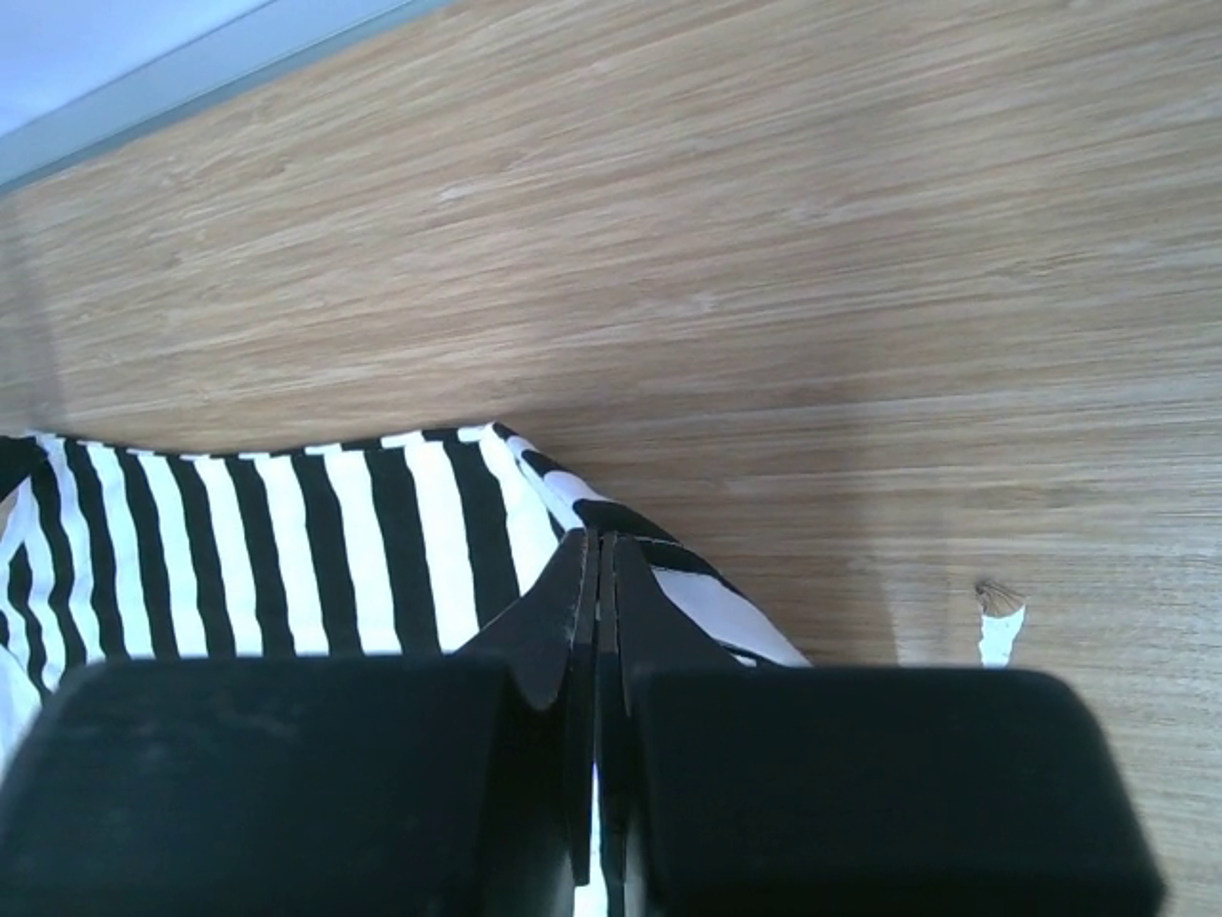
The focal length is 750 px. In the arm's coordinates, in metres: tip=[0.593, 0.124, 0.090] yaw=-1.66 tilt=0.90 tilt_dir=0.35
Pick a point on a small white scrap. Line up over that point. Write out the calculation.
Small white scrap: pixel (1003, 610)
Going straight down, the gripper lands at: (715, 506)
Offset right in the picture: about 0.072 m
Offset up in the picture: about -0.021 m
Picture right, in the arm's axes = (cos(yaw), sin(yaw)) = (cos(-1.66), sin(-1.66)) = (-0.089, -0.996)
Picture up, in the arm's axes = (-sin(yaw), cos(yaw)) = (0.996, -0.089)
Move = offset right * picture right + offset up * picture up = 0.072 * (-0.089, -0.996) + (-0.021) * (0.996, -0.089) = (-0.027, -0.070) m
New position = tip + move = (0.593, 0.124) + (-0.027, -0.070) = (0.566, 0.054) m
Distance to move = sqrt((-0.027)^2 + (-0.070)^2) = 0.075 m
Lined up before moving (within 0.02 m)? 0.075 >= 0.02, so no
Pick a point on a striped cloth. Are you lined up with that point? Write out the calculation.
Striped cloth: pixel (392, 543)
Going straight down, the gripper lands at: (715, 506)
Offset right in the picture: about -0.119 m
Offset up in the picture: about -0.023 m
Picture right, in the arm's axes = (cos(yaw), sin(yaw)) = (cos(-1.66), sin(-1.66)) = (-0.089, -0.996)
Picture up, in the arm's axes = (-sin(yaw), cos(yaw)) = (0.996, -0.089)
Move = offset right * picture right + offset up * picture up = -0.119 * (-0.089, -0.996) + (-0.023) * (0.996, -0.089) = (-0.012, 0.121) m
New position = tip + move = (0.593, 0.124) + (-0.012, 0.121) = (0.581, 0.245) m
Distance to move = sqrt((-0.012)^2 + 0.121^2) = 0.122 m
Lined up (within 0.02 m)? 0.122 >= 0.02, so no
